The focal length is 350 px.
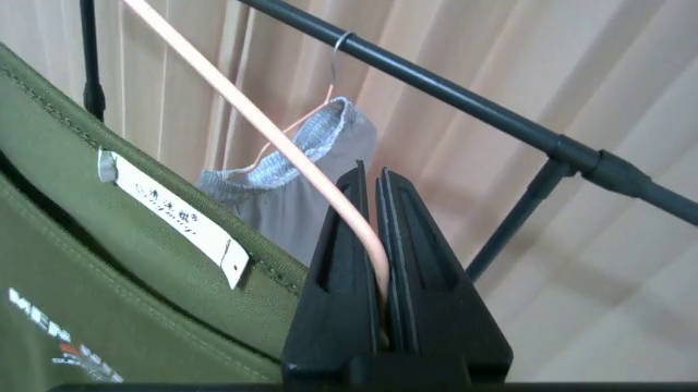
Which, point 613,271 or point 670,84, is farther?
point 613,271

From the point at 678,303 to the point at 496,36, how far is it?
0.54 meters

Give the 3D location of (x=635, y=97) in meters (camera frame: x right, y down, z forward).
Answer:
(0.364, -0.122, 0.436)

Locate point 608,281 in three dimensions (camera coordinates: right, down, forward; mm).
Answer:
(451, 149, 596)

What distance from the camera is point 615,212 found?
1.730 feet

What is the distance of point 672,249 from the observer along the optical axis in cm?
53.1

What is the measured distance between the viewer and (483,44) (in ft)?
1.50

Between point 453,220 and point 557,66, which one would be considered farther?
point 453,220

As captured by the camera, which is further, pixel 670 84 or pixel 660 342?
pixel 660 342

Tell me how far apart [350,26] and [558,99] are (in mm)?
303

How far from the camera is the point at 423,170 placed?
1.975ft

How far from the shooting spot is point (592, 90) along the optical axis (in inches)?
17.61

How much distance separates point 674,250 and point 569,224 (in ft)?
0.50

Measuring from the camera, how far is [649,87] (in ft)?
1.40

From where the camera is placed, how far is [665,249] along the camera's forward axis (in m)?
0.54

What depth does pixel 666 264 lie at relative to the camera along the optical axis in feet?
1.79

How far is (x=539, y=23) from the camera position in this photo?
1.400ft

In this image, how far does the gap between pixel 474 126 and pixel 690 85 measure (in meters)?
0.25

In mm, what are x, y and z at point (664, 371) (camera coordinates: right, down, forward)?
(612, 340, 664)

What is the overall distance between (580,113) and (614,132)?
52 mm

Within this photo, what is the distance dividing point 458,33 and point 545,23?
0.334ft
